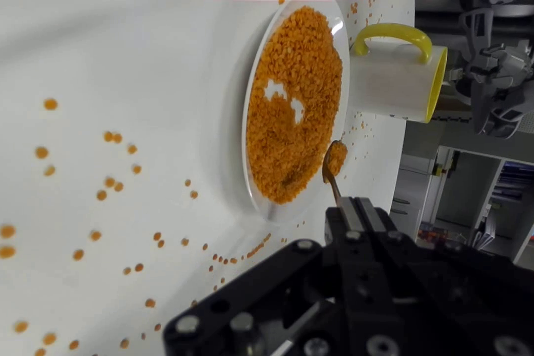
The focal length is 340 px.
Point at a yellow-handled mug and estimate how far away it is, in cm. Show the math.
Pixel: (397, 71)
Endpoints: (386, 114), (404, 25)
Size in the image = sqrt((404 - 386)**2 + (114 - 25)**2) = 91 px
True size ~ 9.3 cm
Distance from the camera = focal length * true size / size in the image = 340 * 9.3 / 91 = 34.7 cm
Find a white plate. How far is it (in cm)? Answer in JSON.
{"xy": [278, 213], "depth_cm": 28.4}
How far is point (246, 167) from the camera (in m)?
0.217
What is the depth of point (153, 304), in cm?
19.5
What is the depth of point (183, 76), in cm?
17.4
